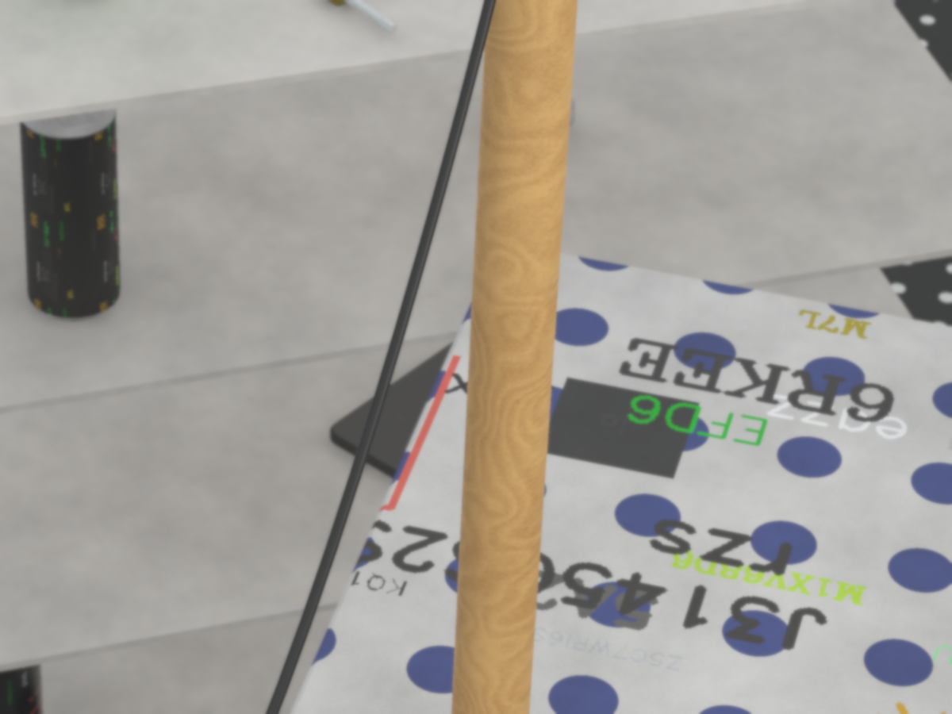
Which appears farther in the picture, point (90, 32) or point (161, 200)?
point (161, 200)

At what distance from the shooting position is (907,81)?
2.29 m

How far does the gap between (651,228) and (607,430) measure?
66.7 cm

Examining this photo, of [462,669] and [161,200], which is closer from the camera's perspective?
[462,669]

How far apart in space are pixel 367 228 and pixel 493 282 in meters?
1.01

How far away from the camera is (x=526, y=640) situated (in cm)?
123.4

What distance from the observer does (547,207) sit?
3.669 feet

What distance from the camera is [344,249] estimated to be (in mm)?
2125

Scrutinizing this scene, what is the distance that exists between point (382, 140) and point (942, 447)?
2.552 feet

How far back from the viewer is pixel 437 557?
56.33 inches

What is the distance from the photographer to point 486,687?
1.24 metres

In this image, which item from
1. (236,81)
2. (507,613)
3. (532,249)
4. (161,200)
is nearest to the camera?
(532,249)

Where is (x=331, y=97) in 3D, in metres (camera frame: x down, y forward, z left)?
(-0.161, 2.248, 0.090)

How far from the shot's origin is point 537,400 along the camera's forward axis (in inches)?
45.91

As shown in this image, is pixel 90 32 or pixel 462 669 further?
pixel 90 32

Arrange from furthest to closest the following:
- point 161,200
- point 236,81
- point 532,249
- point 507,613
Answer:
point 161,200 > point 236,81 > point 507,613 > point 532,249

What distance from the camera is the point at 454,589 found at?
141.6 centimetres

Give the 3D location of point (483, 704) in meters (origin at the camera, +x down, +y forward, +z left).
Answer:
(0.119, 1.246, -0.003)

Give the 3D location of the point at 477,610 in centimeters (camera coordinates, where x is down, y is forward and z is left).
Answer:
(8.5, 122.1, 0.0)

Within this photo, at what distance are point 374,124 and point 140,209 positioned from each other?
6.55 inches

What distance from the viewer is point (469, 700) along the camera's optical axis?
1.25 metres

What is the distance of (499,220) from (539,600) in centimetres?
32.4

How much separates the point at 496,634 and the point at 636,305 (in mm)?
364
